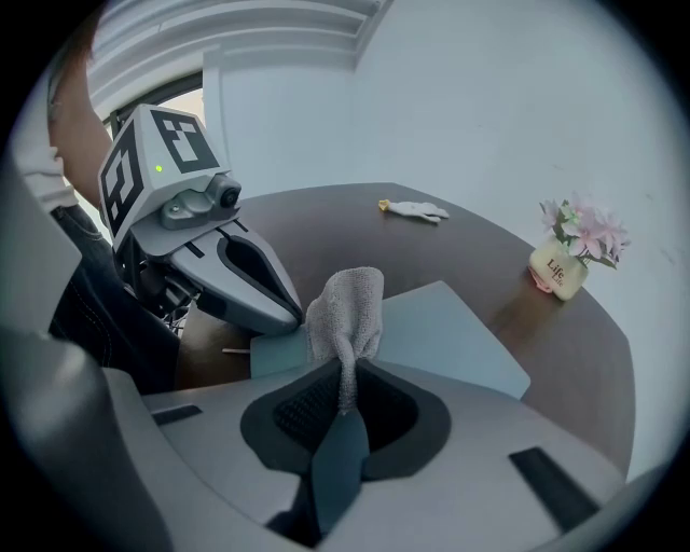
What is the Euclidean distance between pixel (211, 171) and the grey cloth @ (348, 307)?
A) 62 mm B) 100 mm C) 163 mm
C

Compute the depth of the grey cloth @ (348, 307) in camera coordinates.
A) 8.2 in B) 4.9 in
B

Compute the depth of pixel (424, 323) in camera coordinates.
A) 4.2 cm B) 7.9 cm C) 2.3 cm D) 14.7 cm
D

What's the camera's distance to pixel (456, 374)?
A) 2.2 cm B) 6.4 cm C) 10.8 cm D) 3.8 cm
C

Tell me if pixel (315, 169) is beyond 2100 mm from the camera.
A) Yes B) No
B

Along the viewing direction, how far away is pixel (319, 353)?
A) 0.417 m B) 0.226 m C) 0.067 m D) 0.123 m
D

